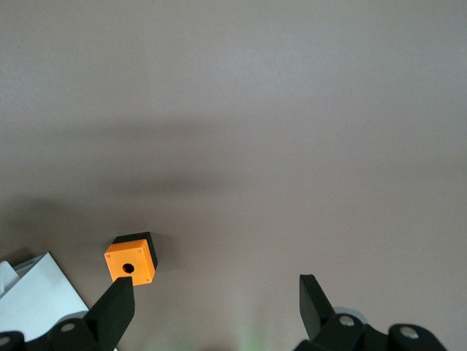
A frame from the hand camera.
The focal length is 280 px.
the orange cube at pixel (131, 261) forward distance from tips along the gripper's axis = 34 cm
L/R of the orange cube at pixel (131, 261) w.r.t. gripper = Left
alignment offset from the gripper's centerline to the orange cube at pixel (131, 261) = Left by 18 cm; down by 14 cm
